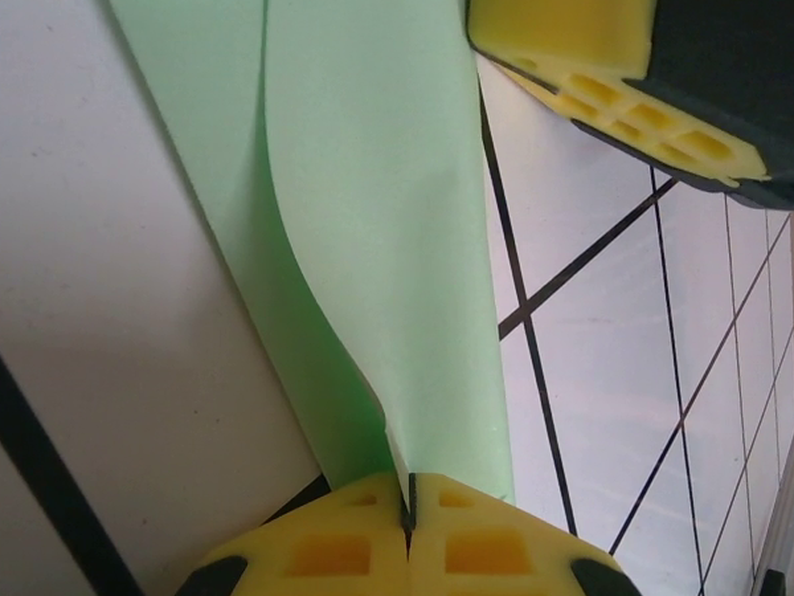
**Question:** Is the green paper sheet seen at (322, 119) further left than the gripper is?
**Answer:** yep

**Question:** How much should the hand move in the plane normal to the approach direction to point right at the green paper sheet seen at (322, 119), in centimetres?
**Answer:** left 1.4, then up 6.2

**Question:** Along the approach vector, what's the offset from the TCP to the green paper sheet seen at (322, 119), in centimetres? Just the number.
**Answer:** 1.8

